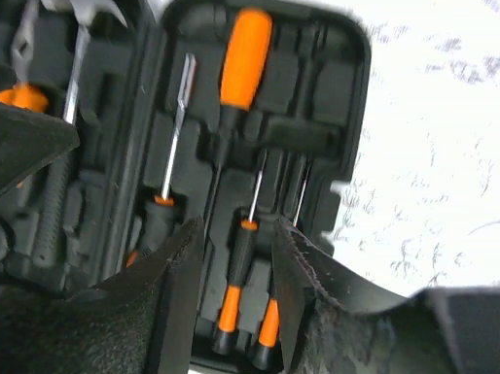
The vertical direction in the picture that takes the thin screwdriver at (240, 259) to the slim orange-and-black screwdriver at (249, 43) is up.
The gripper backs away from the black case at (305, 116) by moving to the left.
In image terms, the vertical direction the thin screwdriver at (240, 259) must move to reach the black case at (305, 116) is up.
